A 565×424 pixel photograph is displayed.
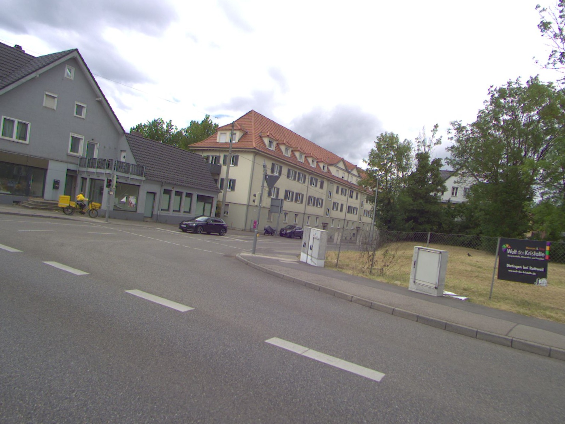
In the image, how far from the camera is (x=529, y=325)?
6.32 m

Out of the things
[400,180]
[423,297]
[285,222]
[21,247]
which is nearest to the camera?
[423,297]

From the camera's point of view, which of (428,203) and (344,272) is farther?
(428,203)

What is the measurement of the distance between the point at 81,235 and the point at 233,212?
89.6 feet

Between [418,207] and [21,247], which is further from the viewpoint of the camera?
[418,207]

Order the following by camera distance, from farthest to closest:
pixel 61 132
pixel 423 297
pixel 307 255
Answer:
pixel 61 132 → pixel 307 255 → pixel 423 297

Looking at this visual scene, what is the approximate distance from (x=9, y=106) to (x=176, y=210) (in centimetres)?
1369

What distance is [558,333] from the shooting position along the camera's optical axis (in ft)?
19.6

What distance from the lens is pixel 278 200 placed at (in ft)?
140

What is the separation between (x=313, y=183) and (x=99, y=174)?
32931 mm

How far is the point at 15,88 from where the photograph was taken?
25.0 meters

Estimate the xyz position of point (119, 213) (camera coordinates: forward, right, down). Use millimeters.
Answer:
(27872, -12757, 152)

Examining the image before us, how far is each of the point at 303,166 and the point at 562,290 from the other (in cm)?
4056

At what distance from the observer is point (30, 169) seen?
2634 cm

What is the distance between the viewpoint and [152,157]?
32051mm

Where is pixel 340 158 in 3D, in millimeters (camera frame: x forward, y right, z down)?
(63417, 10706, -9423)

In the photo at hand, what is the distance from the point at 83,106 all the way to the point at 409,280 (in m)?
28.9

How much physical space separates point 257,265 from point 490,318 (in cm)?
669

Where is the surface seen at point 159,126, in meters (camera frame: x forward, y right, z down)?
(42.57, -14.66, -9.85)

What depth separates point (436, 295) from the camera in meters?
8.45

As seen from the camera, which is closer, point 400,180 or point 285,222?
point 400,180

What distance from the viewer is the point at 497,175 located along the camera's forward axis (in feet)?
102

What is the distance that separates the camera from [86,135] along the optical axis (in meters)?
29.3
